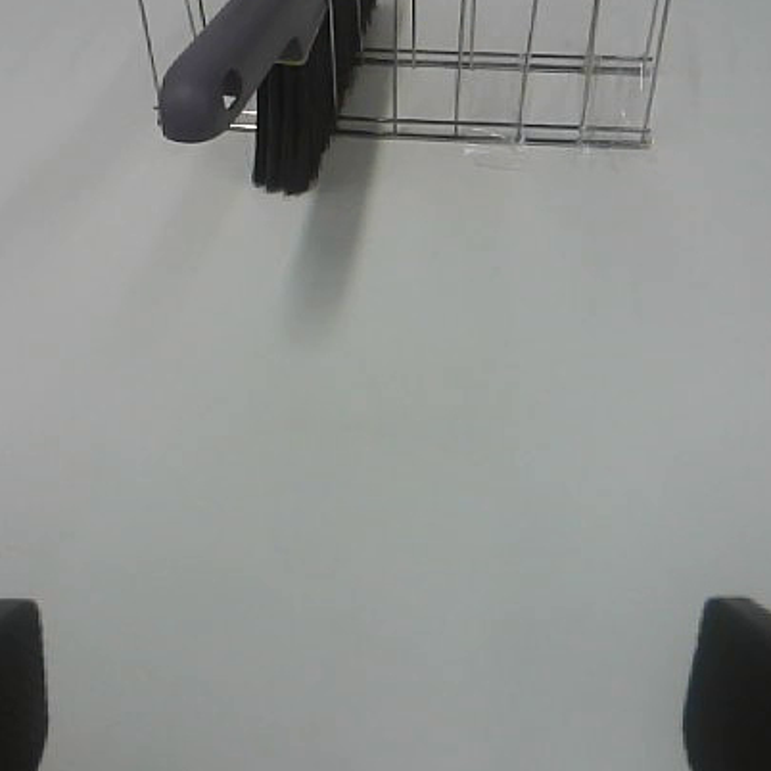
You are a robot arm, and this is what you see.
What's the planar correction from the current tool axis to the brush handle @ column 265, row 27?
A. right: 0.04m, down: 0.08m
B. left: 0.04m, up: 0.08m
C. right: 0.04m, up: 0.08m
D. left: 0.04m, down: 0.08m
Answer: B
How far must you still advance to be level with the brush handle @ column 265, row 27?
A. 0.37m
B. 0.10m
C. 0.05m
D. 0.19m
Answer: A
